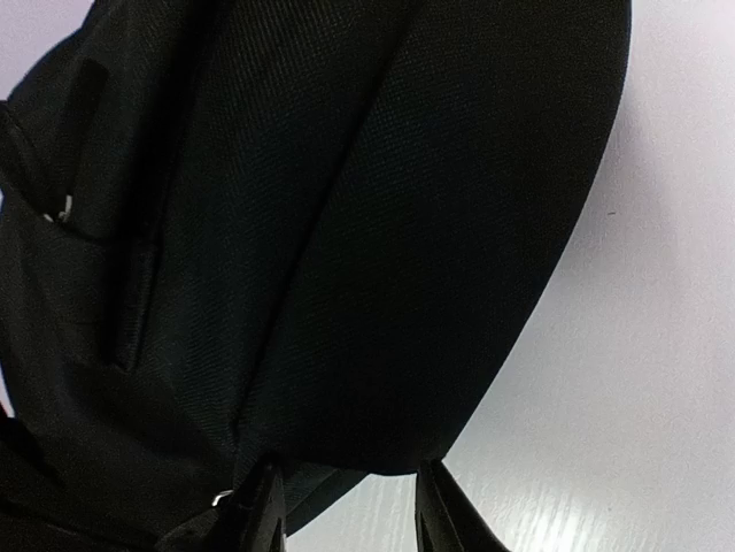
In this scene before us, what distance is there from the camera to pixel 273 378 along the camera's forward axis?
9.9 centimetres

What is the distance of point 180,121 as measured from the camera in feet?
0.289

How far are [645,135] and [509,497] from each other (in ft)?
0.472

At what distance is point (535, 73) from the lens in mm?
83

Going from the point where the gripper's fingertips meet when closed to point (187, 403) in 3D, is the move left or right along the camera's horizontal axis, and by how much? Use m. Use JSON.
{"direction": "left", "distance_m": 0.055}

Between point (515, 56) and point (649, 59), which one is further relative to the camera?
point (649, 59)

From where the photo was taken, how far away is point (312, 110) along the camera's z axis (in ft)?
0.273

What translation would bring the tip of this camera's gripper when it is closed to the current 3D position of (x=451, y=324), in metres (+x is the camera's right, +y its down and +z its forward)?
(0.022, -0.039, 0.006)

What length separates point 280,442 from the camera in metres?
0.101

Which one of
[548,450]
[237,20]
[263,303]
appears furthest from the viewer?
[548,450]

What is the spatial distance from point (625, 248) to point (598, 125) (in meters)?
0.048

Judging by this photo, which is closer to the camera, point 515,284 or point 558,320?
point 515,284

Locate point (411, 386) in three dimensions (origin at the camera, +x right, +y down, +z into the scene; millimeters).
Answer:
(14, 29, 103)

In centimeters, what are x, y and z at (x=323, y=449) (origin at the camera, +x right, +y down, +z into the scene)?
(-1.0, 4.8, 10.3)

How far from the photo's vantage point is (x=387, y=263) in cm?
9.3

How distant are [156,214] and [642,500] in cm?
18.1

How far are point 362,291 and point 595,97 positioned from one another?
83 mm

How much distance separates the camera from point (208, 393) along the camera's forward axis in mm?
106

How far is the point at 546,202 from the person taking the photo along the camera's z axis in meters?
0.095

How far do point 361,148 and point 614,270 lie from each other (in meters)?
0.096

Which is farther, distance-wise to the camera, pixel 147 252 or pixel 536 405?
pixel 536 405

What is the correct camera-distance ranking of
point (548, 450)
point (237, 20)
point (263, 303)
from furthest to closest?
point (548, 450), point (263, 303), point (237, 20)

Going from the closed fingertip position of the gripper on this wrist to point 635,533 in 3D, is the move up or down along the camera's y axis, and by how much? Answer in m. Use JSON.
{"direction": "down", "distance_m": 0.040}

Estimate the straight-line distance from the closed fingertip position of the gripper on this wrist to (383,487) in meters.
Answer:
0.073

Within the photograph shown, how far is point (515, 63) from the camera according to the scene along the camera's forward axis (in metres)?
0.082

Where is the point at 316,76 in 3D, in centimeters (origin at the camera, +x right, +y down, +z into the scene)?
(-0.9, -4.4, 8.0)
